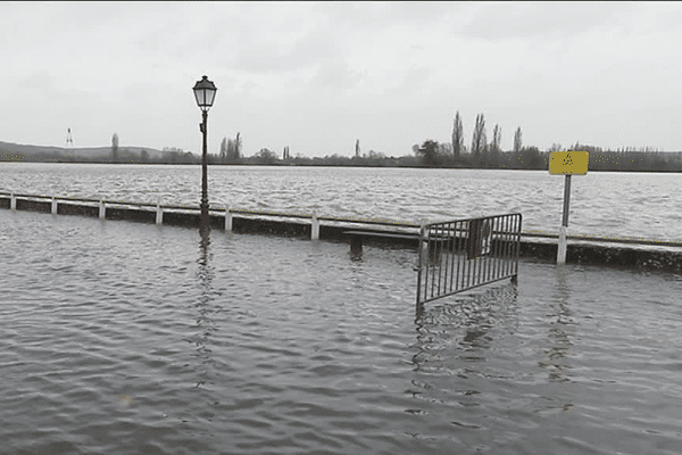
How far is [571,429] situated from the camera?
503 cm

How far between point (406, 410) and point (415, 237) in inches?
454

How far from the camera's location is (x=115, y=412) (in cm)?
518

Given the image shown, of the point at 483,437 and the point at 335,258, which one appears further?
the point at 335,258

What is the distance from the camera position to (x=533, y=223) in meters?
42.6

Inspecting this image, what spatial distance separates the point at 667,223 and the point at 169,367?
48791 millimetres

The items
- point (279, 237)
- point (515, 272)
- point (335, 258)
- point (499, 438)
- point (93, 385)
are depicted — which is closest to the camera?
point (499, 438)

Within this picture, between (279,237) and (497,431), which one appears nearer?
(497,431)

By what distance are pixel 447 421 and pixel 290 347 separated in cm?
261

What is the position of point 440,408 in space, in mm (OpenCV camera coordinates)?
(961, 1751, 5430)

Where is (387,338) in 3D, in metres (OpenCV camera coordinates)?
(0.63, 1.52, 7.70)

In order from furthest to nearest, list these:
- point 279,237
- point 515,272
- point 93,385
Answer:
point 279,237 > point 515,272 > point 93,385

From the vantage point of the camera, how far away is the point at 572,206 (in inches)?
2542

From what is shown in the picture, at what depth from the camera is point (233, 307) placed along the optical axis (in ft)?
30.3

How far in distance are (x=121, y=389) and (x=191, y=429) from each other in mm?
1247

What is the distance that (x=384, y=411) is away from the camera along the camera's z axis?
209 inches

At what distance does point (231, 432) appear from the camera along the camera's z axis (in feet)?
15.9

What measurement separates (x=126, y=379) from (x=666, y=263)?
13.4 metres

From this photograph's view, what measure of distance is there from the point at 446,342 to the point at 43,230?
17.8 metres

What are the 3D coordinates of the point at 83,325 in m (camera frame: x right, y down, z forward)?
(-3.63, 1.38, 7.91)

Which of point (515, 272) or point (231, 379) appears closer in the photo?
point (231, 379)

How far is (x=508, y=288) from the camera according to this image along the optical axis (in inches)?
454

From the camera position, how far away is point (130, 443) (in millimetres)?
4633
